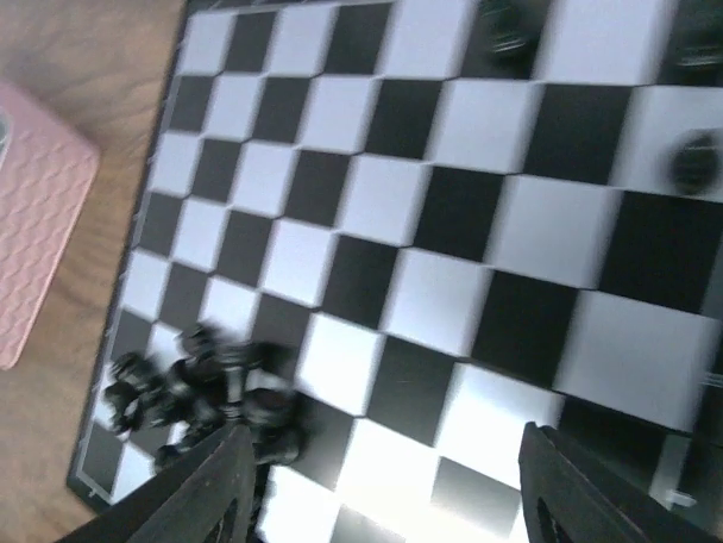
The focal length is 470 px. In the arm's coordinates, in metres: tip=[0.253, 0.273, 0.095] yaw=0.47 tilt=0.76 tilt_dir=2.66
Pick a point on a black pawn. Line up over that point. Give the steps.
Black pawn: at (696, 163)
Where the gripper would land: (480, 418)
Error right in the image ≈ 0.064 m
Error up in the image ≈ 0.072 m
Image right, in the arm's axes = (cos(yaw), sin(yaw)) = (cos(0.47), sin(0.47)) = (0.892, 0.453)
Image up, in the arm's axes = (-sin(yaw), cos(yaw)) = (-0.453, 0.892)
Move = error right · image right + error up · image up = 0.064 · (0.892, 0.453) + 0.072 · (-0.453, 0.892) = (0.024, 0.093) m
Goal = tip + move = (0.253, 0.273) + (0.024, 0.093) = (0.277, 0.366) m
Length of the move = √(0.024² + 0.093²) = 0.096 m
Lined up before moving (within 0.02 m)? 0.096 ≥ 0.02, so no
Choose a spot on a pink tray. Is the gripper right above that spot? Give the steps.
Pink tray: at (49, 166)
Where the gripper would land: (480, 418)
Error right in the image ≈ -0.257 m
Error up in the image ≈ 0.132 m
Image right, in the arm's axes = (cos(yaw), sin(yaw)) = (cos(0.47), sin(0.47)) = (0.892, 0.453)
Image up, in the arm's axes = (-sin(yaw), cos(yaw)) = (-0.453, 0.892)
Move = error right · image right + error up · image up = -0.257 · (0.892, 0.453) + 0.132 · (-0.453, 0.892) = (-0.289, 0.001) m
Goal = tip + move = (0.253, 0.273) + (-0.289, 0.001) = (-0.036, 0.274) m
Length of the move = √((-0.289)² + 0.001²) = 0.289 m
Lined up (within 0.02 m)? 0.289 ≥ 0.02, so no
